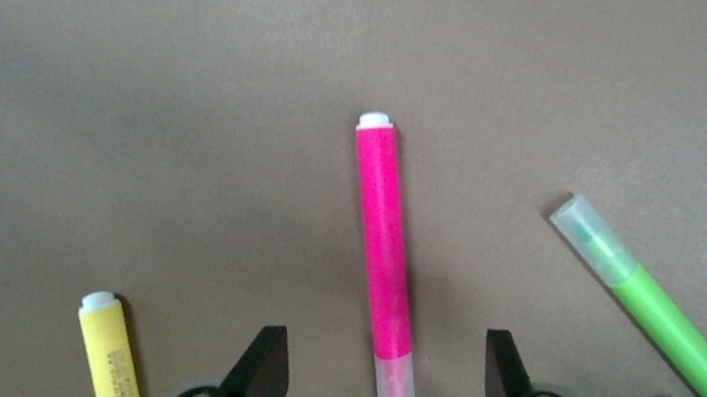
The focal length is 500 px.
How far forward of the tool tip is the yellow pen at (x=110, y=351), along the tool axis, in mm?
44 mm
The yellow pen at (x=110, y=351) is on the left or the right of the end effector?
Left
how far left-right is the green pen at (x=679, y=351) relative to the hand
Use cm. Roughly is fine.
Right: 11 cm
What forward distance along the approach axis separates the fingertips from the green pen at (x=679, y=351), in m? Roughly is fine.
0.02 m
